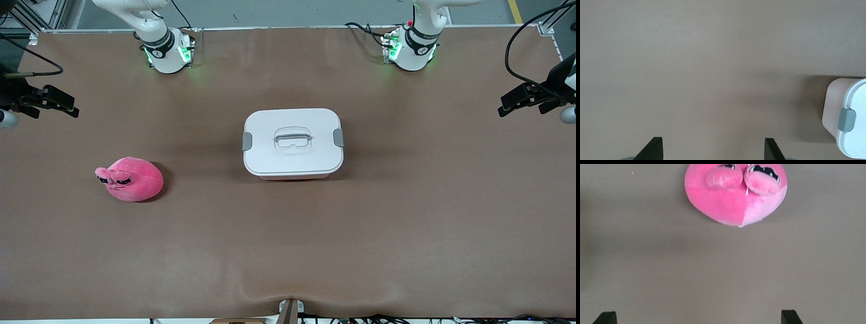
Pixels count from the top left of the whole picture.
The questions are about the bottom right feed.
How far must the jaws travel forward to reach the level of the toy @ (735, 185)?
About 0.256 meters, forward only.

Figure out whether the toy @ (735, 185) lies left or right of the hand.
Easy: right.

